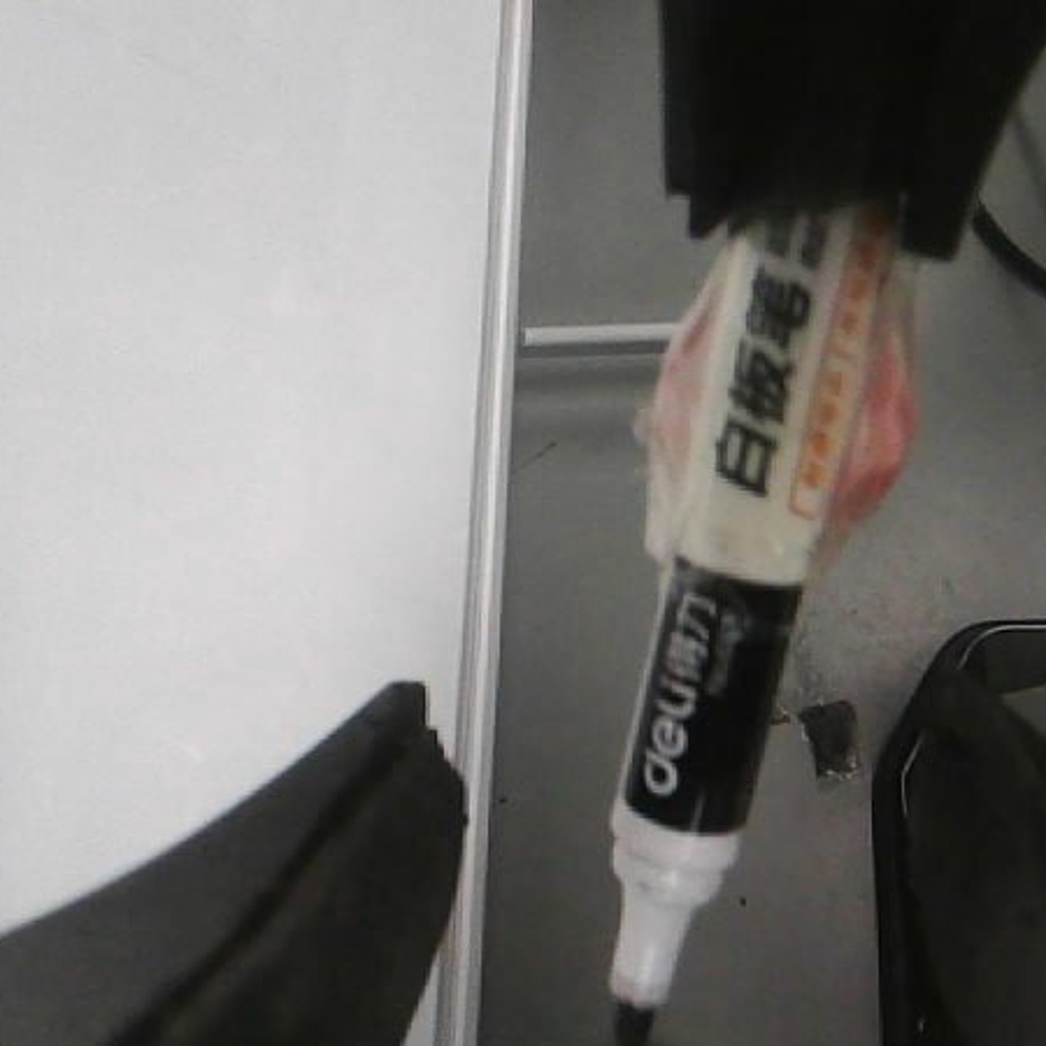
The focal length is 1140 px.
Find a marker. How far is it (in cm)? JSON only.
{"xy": [791, 331], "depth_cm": 11.2}
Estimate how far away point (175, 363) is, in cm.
34.4
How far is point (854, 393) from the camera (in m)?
0.116
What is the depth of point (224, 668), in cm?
33.6
